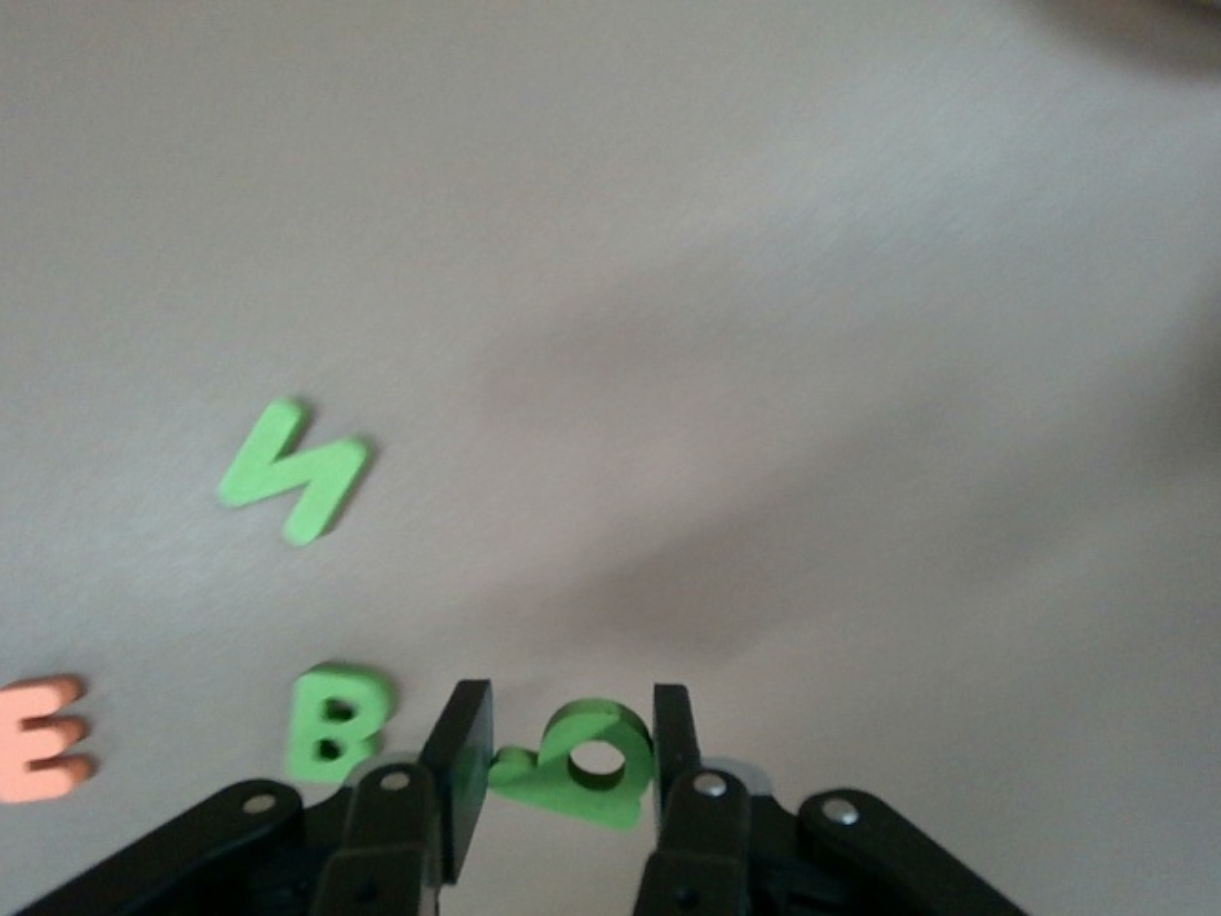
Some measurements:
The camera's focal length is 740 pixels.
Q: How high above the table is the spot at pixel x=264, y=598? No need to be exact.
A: 0 millimeters
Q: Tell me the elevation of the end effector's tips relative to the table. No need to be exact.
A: 56 millimeters
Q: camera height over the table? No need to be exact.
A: 216 millimeters
